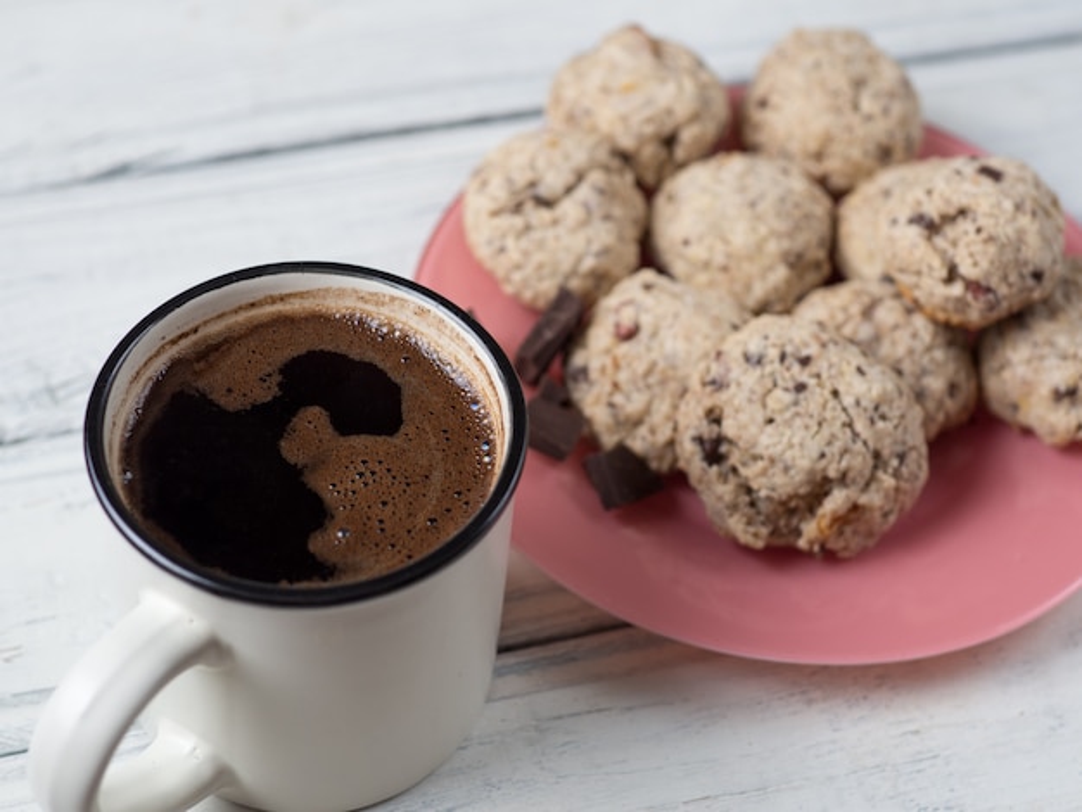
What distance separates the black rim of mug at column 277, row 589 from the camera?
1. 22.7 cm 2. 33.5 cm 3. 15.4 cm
2. 33.5 cm
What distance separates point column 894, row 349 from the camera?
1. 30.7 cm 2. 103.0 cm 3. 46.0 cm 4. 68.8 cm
3. 46.0 cm
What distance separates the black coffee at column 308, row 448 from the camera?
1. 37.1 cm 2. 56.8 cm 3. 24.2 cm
1. 37.1 cm
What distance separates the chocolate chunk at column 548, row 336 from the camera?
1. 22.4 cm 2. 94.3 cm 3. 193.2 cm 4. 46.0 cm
4. 46.0 cm
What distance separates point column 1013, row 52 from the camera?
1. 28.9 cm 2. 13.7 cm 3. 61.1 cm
3. 61.1 cm
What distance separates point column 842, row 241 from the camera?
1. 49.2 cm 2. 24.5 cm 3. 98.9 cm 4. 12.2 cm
1. 49.2 cm
